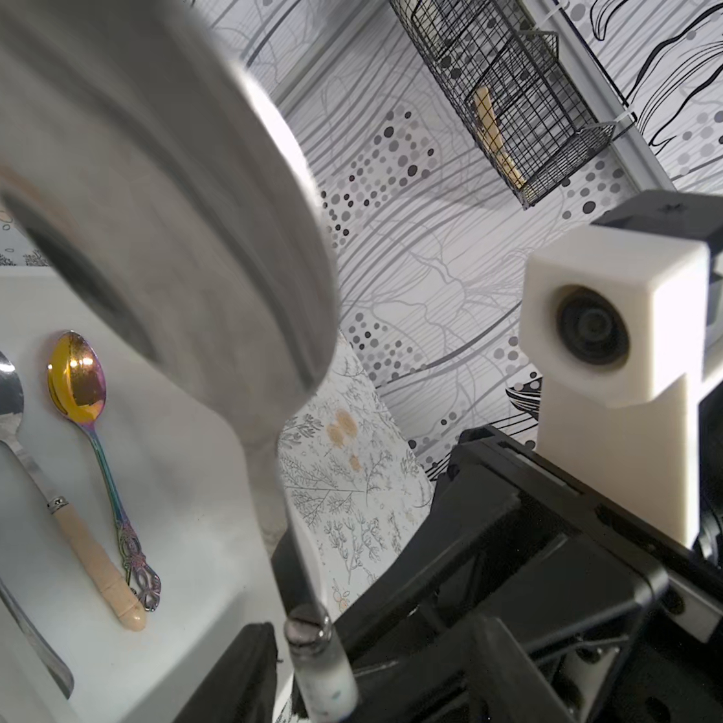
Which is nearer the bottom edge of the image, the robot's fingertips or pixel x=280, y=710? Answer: Pixel x=280, y=710
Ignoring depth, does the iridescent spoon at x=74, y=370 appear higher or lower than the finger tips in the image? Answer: Higher
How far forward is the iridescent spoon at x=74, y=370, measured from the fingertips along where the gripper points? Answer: 7.1 inches
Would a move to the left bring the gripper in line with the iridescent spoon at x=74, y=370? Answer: Yes
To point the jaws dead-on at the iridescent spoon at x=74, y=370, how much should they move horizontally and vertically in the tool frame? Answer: Left 6.9 inches and down 0.8 inches
